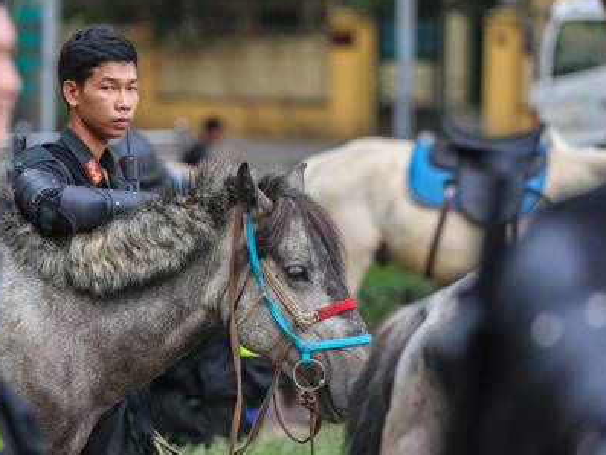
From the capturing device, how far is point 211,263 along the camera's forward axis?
9.83 m

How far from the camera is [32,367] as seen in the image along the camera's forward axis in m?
9.67

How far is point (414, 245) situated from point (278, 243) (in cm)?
1185

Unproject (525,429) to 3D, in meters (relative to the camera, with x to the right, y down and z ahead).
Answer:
(0.30, 0.28, 4.19)

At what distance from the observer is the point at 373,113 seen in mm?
62692

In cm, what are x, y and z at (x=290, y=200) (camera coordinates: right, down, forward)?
(-4, -9, 997)

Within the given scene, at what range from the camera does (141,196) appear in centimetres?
1030

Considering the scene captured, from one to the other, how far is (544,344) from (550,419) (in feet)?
0.33

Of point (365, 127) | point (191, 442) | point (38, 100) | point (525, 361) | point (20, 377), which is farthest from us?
point (365, 127)

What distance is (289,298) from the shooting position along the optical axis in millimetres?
9854

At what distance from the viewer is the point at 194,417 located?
57.2 feet

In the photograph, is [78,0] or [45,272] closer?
[45,272]

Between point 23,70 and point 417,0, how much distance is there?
2622 centimetres

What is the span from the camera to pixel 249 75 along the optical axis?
65.6 m

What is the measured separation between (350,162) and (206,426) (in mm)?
5199

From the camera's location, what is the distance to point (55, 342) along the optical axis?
969 cm

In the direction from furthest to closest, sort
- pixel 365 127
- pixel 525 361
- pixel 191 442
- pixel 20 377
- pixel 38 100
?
pixel 365 127 → pixel 38 100 → pixel 191 442 → pixel 20 377 → pixel 525 361

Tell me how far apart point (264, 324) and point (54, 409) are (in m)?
0.74

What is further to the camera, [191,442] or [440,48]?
[440,48]

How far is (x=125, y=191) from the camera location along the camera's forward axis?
1051 centimetres

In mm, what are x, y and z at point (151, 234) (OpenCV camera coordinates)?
(-477, 22, 9695)

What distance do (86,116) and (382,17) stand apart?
174 feet

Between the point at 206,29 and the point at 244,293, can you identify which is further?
the point at 206,29
